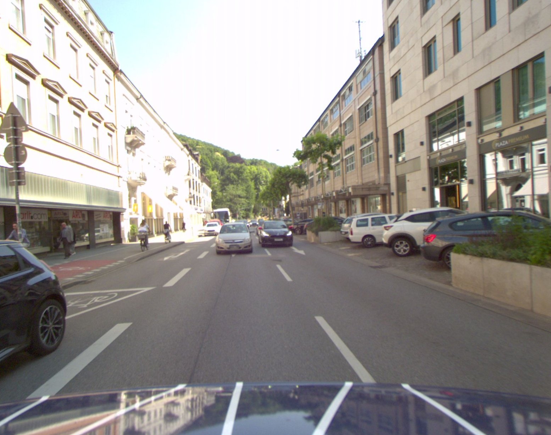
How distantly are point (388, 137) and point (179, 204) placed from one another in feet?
96.4

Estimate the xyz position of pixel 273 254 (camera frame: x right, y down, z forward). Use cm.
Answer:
(-19, 174, 1537)

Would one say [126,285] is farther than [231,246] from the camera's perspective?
No

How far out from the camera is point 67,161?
1769 cm

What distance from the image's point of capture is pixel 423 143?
24.6 meters

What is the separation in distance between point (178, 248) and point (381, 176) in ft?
66.0

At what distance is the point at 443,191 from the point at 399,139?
7.69 meters

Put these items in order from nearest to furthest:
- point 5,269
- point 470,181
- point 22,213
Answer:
point 5,269, point 22,213, point 470,181

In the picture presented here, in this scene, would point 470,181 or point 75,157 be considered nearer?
point 75,157

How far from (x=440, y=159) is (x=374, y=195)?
454 inches

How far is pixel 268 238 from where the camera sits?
18258 millimetres

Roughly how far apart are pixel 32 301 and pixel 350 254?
12.7m

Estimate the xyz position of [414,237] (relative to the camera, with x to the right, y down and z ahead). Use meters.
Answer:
(4.69, 0.71, 11.74)

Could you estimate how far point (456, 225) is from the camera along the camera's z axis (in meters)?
8.96

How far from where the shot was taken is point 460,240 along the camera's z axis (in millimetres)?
8751

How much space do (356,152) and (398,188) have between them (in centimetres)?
996

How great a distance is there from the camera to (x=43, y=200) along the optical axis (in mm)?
14904

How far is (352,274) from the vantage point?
9.87 m

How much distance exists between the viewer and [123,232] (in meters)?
25.3

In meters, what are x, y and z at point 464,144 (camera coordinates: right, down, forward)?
(11.07, -4.33, 20.73)

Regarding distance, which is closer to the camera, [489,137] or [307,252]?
[307,252]

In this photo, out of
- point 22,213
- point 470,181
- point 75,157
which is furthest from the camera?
point 470,181

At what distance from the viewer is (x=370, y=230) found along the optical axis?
598 inches
